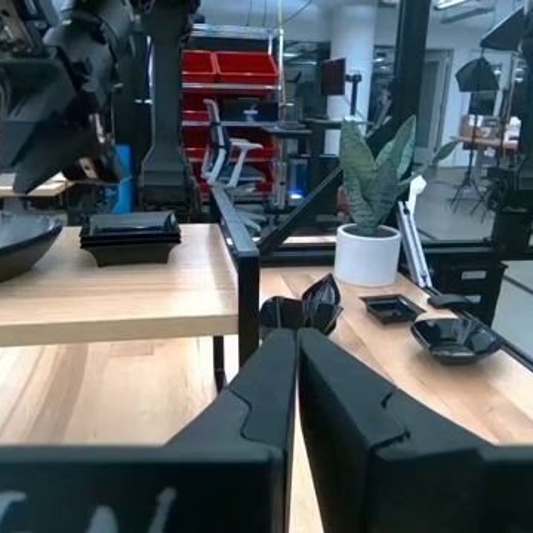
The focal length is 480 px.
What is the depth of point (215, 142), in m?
3.561
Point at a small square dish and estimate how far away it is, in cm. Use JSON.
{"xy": [393, 310], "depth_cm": 60.1}
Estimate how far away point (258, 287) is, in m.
0.237
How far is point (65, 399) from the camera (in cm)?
43.5
